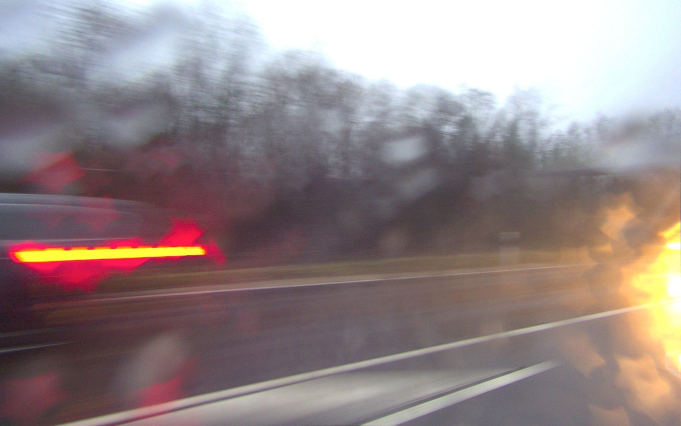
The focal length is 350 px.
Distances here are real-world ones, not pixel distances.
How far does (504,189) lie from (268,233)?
13.6 meters

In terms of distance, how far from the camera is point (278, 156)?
16.7 m

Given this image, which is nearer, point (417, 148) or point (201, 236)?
point (201, 236)

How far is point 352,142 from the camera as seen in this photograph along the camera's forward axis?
19561mm

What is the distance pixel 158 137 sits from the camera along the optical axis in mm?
13565

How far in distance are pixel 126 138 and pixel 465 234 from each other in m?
15.5

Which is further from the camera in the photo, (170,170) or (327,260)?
(170,170)

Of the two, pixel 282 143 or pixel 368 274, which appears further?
pixel 282 143

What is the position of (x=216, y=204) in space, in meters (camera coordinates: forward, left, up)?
(13.06, 4.74, 0.41)

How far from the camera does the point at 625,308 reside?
5952mm

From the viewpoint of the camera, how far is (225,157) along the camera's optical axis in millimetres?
13352

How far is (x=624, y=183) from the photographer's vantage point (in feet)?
114

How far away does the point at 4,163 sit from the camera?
10653mm

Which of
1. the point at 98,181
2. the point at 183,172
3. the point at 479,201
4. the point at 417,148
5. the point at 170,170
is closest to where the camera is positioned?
the point at 98,181

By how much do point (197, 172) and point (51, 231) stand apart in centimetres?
1313

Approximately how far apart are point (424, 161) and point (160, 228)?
15280 mm

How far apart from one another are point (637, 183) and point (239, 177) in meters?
37.7

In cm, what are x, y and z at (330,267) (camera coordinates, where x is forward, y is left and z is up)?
(970, 36, -139)

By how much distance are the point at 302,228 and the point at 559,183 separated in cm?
1614

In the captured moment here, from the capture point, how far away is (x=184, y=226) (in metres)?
4.00

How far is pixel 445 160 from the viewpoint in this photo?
20.5 m

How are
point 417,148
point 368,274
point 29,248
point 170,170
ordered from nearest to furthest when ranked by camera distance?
1. point 29,248
2. point 368,274
3. point 170,170
4. point 417,148

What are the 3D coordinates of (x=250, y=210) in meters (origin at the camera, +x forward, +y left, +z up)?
(13.28, 3.51, 0.20)
